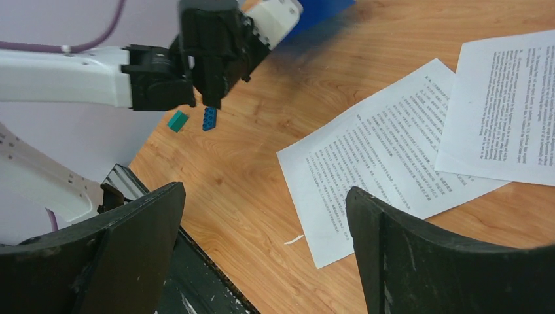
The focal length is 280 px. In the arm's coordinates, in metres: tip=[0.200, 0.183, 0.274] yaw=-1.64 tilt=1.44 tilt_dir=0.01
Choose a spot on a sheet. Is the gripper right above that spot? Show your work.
Sheet: at (498, 140)
Going straight down, the gripper lands at: (376, 265)
Gap right in the picture ≈ 0.167 m
Gap up in the picture ≈ 0.128 m
Picture right, in the arm's axes = (cos(yaw), sin(yaw)) = (cos(-1.64), sin(-1.64)) = (-0.069, -0.998)
Picture up, in the arm's axes = (-sin(yaw), cos(yaw)) = (0.998, -0.069)
Move = gap right × picture right + gap up × picture up = 0.167 × (-0.069, -0.998) + 0.128 × (0.998, -0.069) = (0.116, -0.175) m
Goal = tip + move = (0.200, 0.183) + (0.116, -0.175) = (0.316, 0.008) m
Distance to move = √(0.116² + (-0.175)²) = 0.210 m
Lined up (within 0.02 m)? 0.210 ≥ 0.02, so no
